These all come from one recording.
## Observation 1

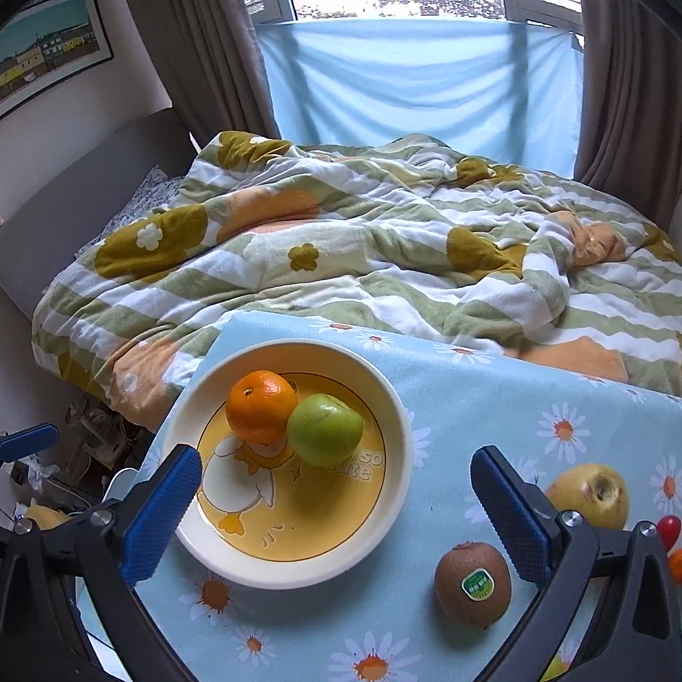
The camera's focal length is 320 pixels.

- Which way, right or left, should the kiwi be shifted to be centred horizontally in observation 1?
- Left.
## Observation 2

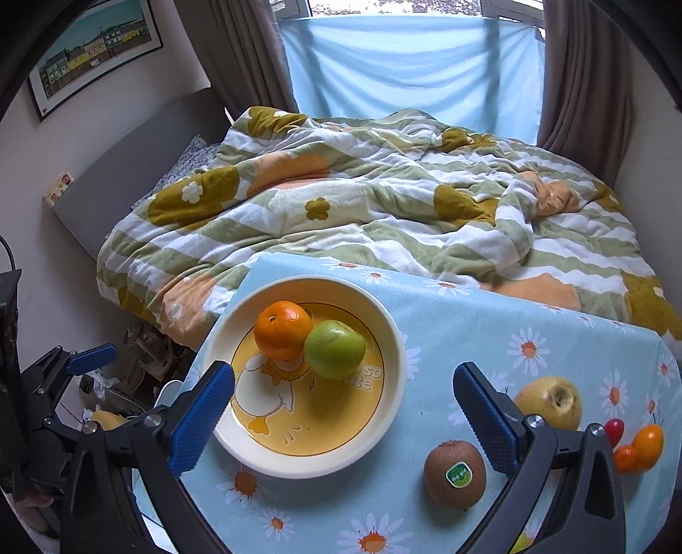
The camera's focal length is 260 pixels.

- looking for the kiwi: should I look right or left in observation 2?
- Right.
